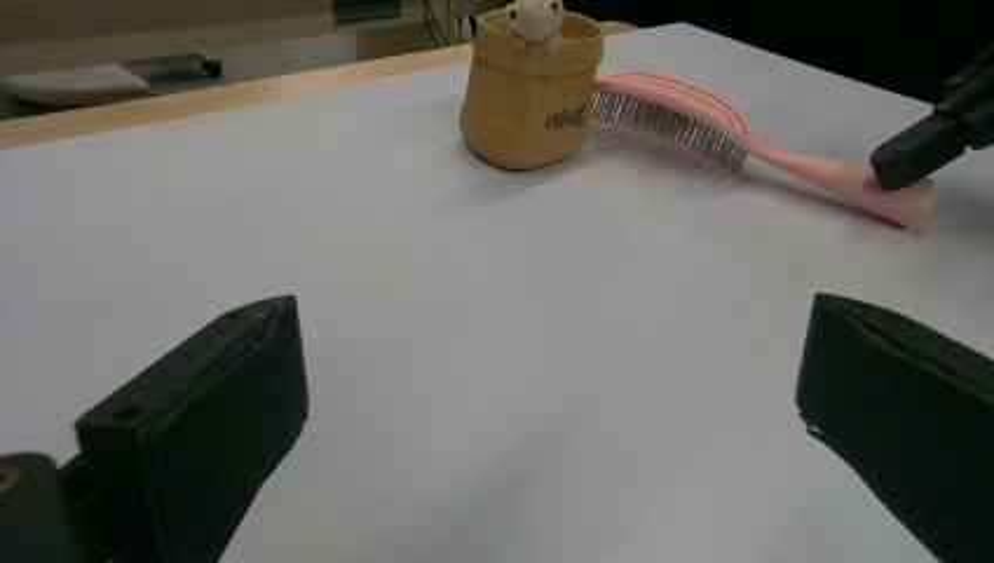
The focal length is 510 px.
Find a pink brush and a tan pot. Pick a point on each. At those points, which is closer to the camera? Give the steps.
Pink brush: at (650, 102), depth ≈ 34.0 cm
Tan pot: at (528, 87), depth ≈ 28.5 cm
Compare the depths: 28.5 < 34.0
Closer to the camera: tan pot
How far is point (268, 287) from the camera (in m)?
0.225
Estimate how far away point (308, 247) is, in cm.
24.9
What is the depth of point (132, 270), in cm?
22.6
